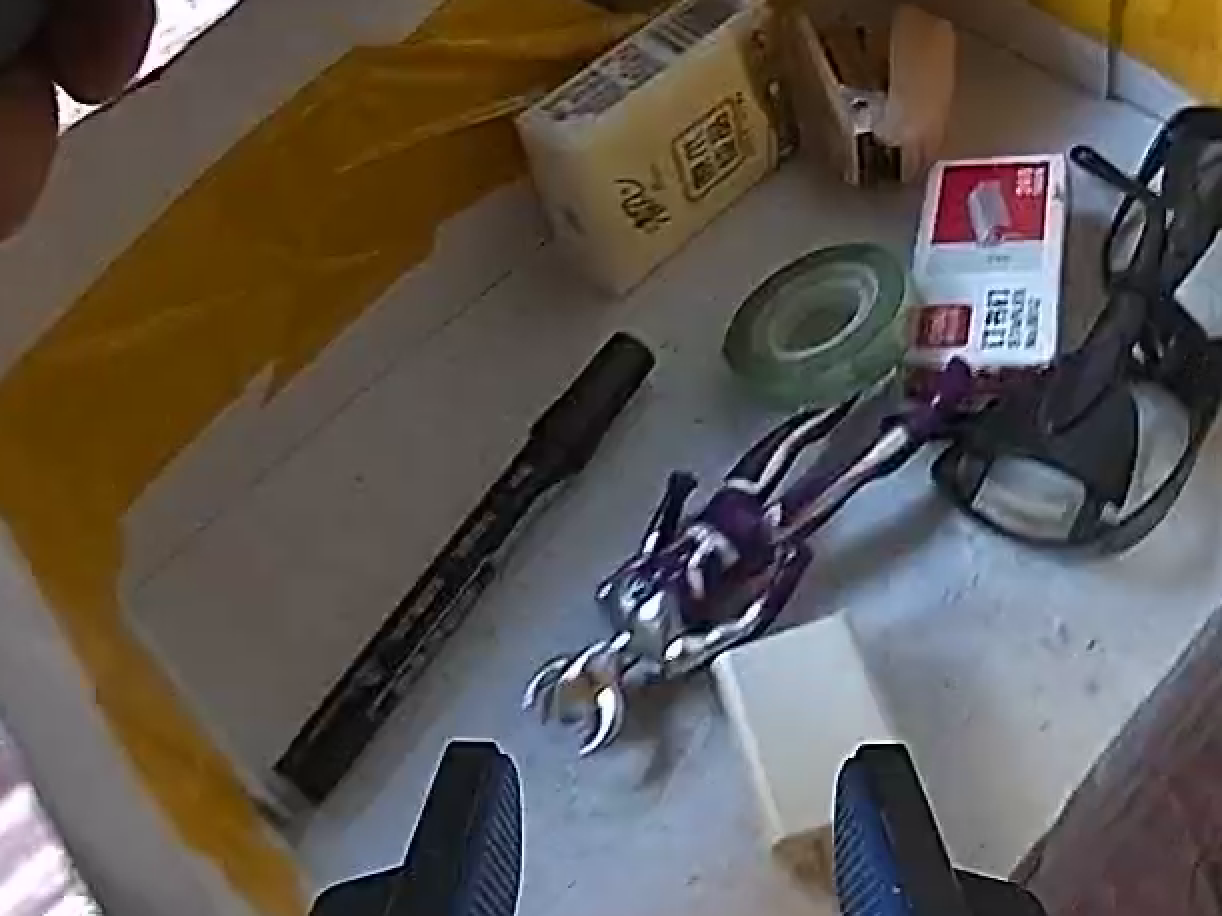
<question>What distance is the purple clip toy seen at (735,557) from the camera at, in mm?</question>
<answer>About 258 mm from the camera.</answer>
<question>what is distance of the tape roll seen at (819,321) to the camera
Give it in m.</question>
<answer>About 0.291 m from the camera.</answer>
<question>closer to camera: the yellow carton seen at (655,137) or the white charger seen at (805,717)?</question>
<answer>the white charger</answer>
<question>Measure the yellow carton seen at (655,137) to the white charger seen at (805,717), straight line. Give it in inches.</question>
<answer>It comes to 5.8 in.</answer>
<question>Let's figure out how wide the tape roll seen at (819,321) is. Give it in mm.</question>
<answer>Somewhere near 45 mm.</answer>
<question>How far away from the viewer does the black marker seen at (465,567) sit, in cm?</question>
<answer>The black marker seen at (465,567) sits about 27.5 cm away.</answer>
